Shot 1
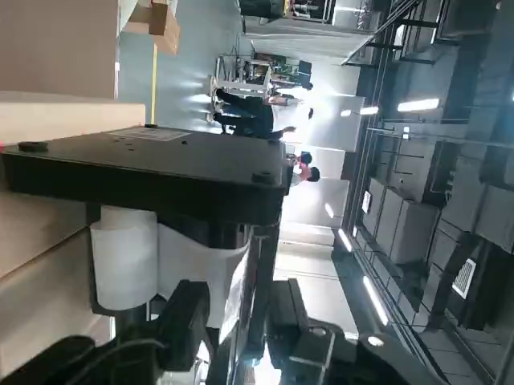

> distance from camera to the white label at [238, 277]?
~0.18 m
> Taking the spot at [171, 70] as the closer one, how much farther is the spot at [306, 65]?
~3.96 m
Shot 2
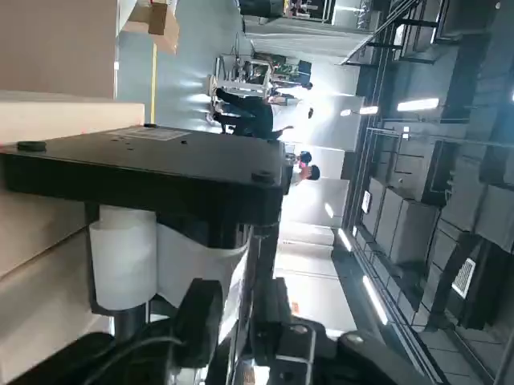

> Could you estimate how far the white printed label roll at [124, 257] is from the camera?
~0.19 m
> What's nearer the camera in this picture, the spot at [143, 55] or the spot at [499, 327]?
the spot at [143, 55]
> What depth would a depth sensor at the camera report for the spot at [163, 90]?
~2.45 m
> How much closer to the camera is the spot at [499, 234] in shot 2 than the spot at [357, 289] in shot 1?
2.96 m
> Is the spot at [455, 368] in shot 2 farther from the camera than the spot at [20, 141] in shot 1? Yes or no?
yes
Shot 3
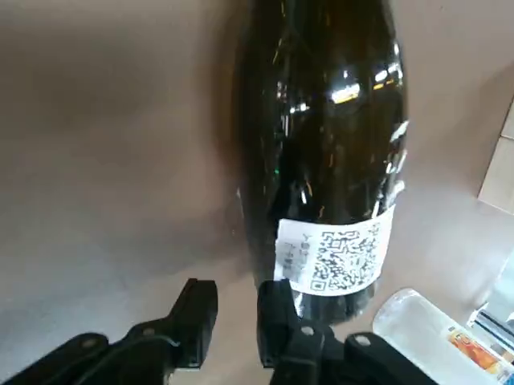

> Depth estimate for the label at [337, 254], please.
~0.15 m
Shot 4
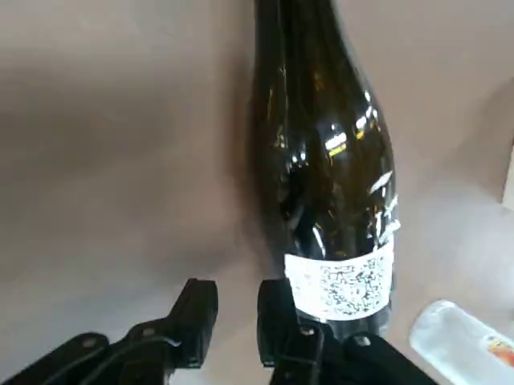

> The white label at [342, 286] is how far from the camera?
~0.17 m
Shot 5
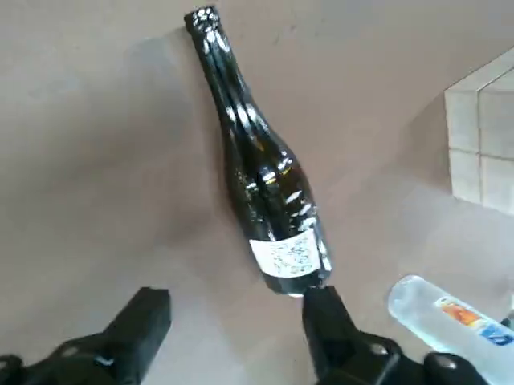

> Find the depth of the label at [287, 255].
~0.31 m
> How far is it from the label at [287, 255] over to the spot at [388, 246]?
~0.27 m
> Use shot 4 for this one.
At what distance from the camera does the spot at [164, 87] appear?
~0.16 m
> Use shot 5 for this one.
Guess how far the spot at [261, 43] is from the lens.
~0.32 m
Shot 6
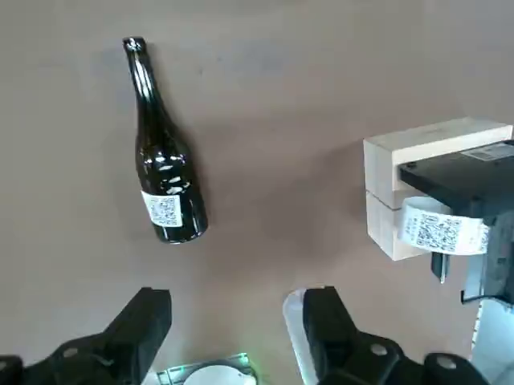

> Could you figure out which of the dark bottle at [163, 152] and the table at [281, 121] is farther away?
the table
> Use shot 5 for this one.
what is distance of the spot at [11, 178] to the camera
~0.25 m
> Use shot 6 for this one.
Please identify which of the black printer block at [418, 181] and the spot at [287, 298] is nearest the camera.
the black printer block at [418, 181]
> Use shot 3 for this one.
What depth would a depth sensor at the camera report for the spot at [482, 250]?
~0.57 m
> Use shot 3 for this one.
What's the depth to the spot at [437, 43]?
~0.24 m
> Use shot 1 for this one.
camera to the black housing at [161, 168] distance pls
~0.16 m
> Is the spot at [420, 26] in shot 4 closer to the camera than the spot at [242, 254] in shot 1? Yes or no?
no
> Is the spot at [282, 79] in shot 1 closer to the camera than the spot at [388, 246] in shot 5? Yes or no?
no
